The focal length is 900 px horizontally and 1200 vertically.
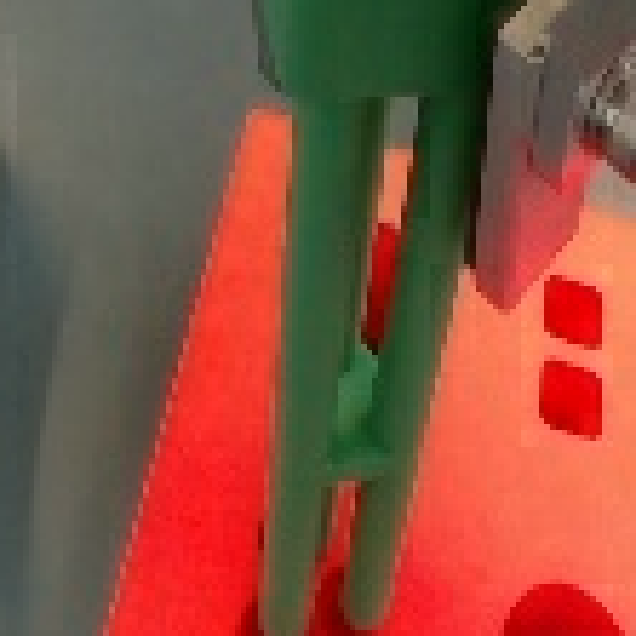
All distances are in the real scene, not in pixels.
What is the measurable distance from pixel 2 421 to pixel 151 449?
0.159ft

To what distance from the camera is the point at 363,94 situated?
0.123m

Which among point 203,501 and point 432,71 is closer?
point 432,71

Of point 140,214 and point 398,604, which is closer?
point 398,604

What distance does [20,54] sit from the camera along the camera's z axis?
1.212ft

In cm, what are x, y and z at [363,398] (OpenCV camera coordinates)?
(0.9, 1.2, 17.4)

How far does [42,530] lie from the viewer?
0.916 feet

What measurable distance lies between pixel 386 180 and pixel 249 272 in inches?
2.03

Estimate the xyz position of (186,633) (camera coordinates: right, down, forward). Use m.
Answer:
(-0.031, 0.057, 0.216)

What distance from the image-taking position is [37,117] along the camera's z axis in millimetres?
355

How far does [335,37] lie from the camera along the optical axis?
0.386 ft

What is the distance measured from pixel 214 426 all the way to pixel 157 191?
0.121 metres

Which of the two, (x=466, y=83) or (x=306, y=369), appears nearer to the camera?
(x=466, y=83)

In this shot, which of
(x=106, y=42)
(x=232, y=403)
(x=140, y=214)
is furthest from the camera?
(x=106, y=42)

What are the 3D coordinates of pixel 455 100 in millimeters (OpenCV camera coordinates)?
(20, -23, 125)

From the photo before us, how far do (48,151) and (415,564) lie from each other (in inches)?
7.79

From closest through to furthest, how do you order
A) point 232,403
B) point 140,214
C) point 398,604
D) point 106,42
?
1. point 398,604
2. point 232,403
3. point 140,214
4. point 106,42

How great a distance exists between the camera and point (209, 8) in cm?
39.3

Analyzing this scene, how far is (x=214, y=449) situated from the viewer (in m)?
0.239

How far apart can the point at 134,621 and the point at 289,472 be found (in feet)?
0.230

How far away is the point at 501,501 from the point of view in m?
0.241

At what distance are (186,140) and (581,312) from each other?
16.4 cm

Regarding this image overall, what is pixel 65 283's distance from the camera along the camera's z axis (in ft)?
1.053
